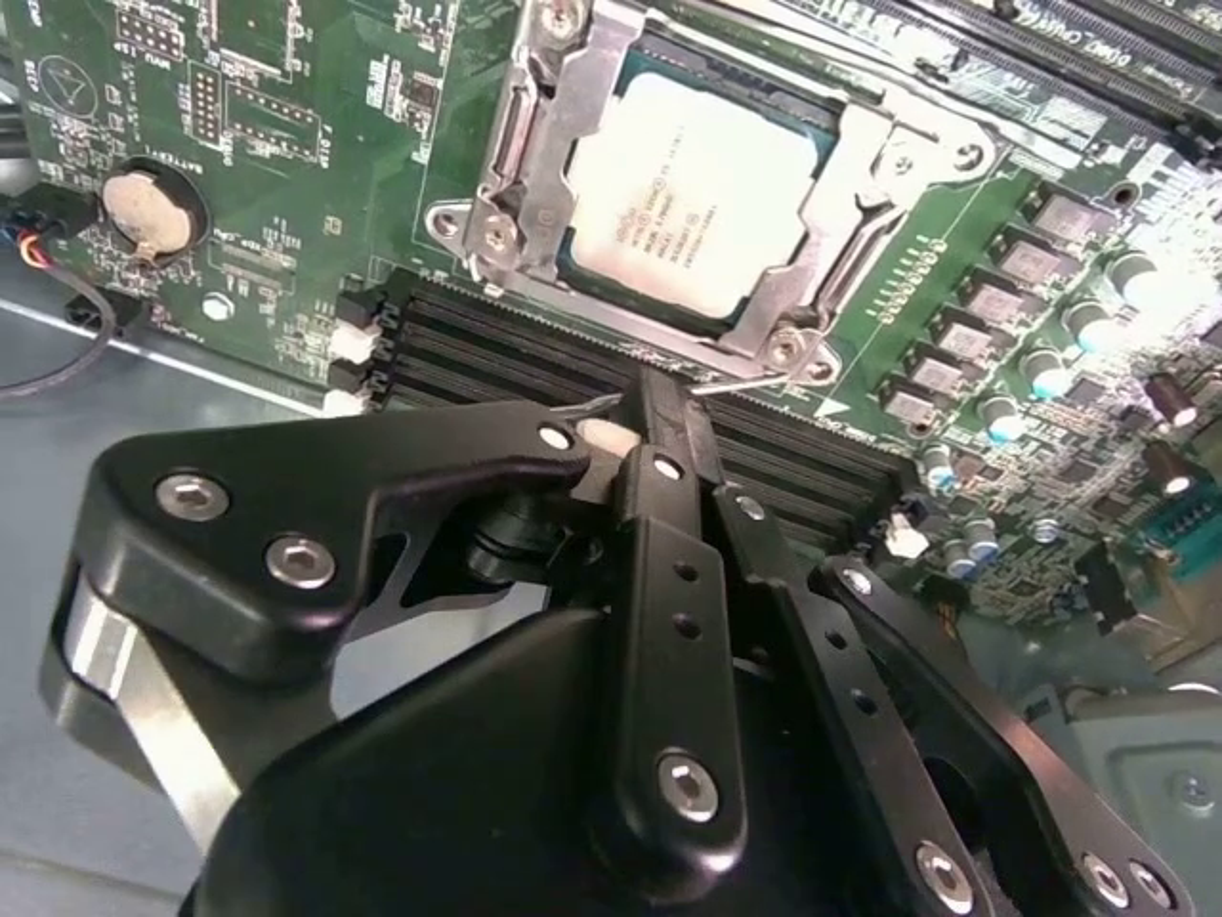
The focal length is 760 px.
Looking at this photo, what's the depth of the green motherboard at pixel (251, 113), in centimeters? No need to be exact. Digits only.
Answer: 16
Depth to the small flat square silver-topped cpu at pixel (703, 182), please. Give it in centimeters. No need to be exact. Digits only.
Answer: 15
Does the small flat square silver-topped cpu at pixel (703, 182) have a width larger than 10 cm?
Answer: No.
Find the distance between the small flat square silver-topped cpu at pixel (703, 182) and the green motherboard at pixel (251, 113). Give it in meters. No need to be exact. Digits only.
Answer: 0.10
